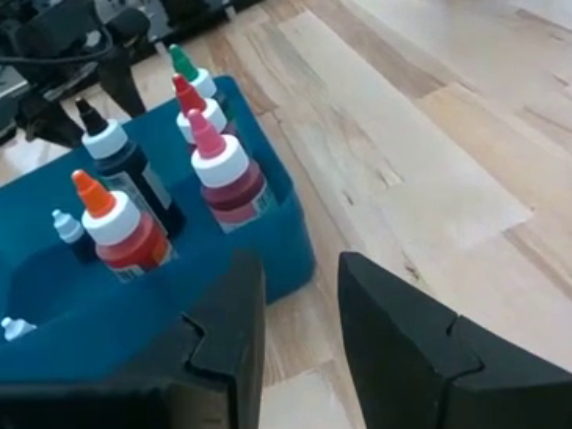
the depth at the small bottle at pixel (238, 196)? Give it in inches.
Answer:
Approximately 10.1 in
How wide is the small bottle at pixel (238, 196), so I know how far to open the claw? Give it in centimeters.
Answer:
Approximately 2.6 cm
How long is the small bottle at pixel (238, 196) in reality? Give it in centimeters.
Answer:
Approximately 6.3 cm
